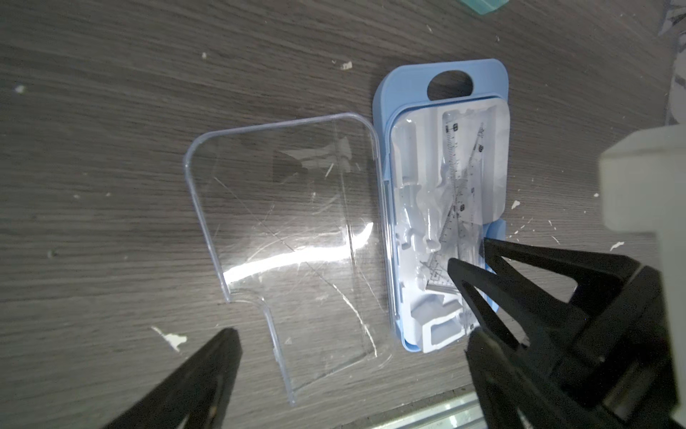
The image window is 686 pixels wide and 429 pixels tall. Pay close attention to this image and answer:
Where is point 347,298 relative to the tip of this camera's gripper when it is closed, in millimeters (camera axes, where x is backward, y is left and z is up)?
(-80, -1, -11)

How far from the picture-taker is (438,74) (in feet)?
0.525

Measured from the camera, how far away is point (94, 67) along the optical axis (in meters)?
0.100

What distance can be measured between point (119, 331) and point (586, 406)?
21.4cm

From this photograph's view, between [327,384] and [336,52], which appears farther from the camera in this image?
[327,384]

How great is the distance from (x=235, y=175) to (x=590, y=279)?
7.86 inches

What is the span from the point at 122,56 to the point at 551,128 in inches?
12.09

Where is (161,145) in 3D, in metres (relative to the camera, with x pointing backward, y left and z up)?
(-0.115, 0.089, 0.028)

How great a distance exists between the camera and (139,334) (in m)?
0.130

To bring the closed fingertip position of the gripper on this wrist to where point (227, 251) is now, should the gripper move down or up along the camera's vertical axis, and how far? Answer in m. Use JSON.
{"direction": "up", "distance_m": 0.028}

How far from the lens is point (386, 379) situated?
0.210m

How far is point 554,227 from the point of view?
0.841 feet

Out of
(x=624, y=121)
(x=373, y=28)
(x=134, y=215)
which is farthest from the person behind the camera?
(x=624, y=121)

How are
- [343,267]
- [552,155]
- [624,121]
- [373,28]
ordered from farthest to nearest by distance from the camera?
[624,121] → [552,155] → [343,267] → [373,28]

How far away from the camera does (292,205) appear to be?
14.6 cm

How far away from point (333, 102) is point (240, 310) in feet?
0.431

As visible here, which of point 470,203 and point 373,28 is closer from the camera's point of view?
point 373,28

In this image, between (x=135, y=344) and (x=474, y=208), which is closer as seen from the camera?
(x=135, y=344)

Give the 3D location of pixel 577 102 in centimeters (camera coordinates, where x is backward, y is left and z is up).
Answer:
(-22.4, -21.6, 9.3)

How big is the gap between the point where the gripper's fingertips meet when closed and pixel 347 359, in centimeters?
11.1

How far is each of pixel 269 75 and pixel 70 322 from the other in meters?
0.151

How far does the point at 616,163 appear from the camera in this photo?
27.4cm

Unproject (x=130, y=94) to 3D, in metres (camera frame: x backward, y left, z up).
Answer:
(-0.107, 0.096, 0.047)

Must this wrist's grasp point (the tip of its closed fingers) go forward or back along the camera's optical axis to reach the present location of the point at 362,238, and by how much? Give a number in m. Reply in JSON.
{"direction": "forward", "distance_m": 0.074}

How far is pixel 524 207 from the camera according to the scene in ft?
0.752

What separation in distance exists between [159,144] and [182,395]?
0.103 metres

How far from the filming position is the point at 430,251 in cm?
17.1
